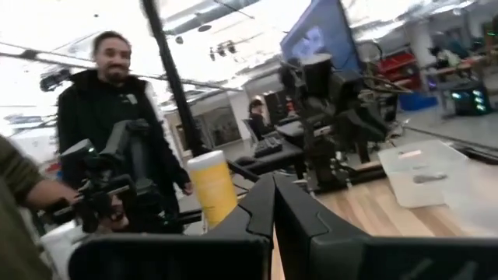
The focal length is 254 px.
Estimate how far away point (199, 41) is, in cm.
502.1
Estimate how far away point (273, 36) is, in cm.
504.7
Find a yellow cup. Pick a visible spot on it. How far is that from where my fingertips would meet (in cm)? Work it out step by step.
Where the fingertips would meet: pixel (274, 184), depth ≈ 10.9 cm
Yellow cup: pixel (212, 187), depth ≈ 67.6 cm
Ahead = object depth − fingertip depth = 67.6 − 10.9 = 56.7 cm
Right of the fingertips ≈ -11.2 cm
Down from the fingertips ≈ 10.3 cm
Distance = √(ahead² + right² + down²) = √(56.7² + (-11.2)² + 10.3²) = 58.7 cm
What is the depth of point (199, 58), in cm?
506.7
